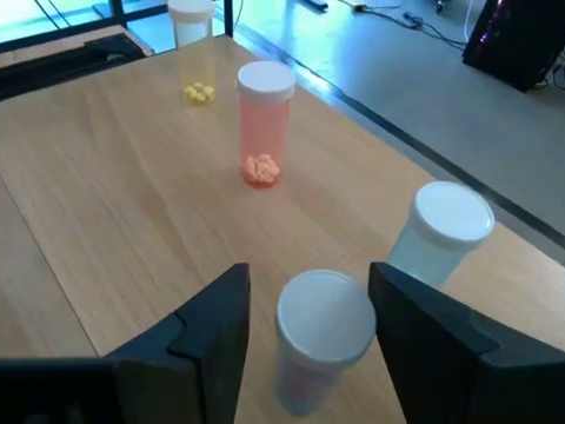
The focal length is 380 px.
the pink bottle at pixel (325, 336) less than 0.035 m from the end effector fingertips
Yes
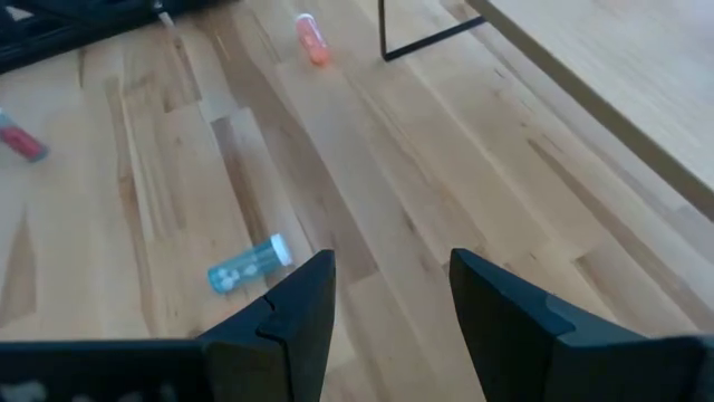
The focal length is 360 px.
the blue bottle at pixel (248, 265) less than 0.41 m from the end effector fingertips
Yes
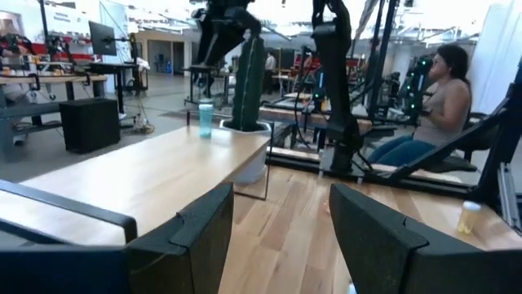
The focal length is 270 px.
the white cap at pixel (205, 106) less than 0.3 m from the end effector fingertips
No
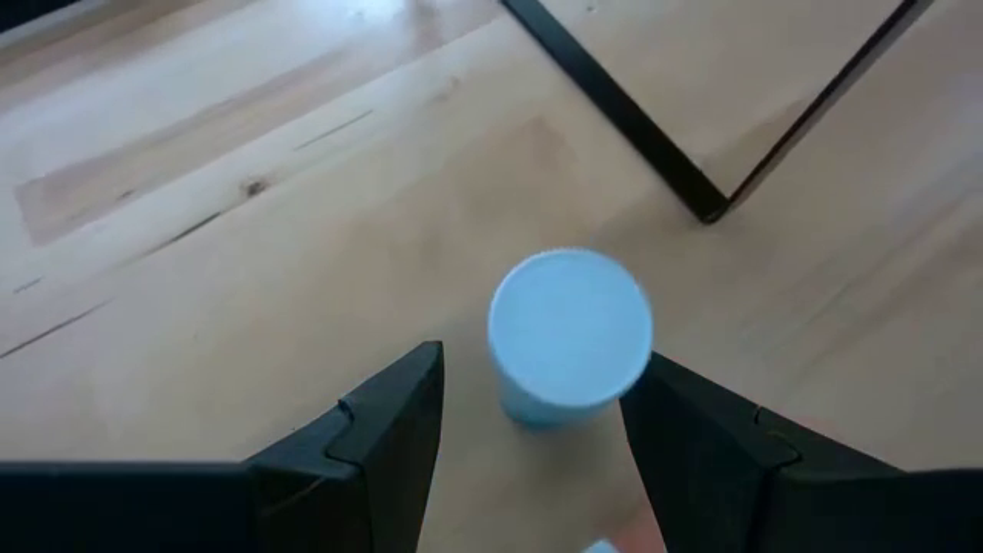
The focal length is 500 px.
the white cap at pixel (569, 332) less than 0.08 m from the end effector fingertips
Yes
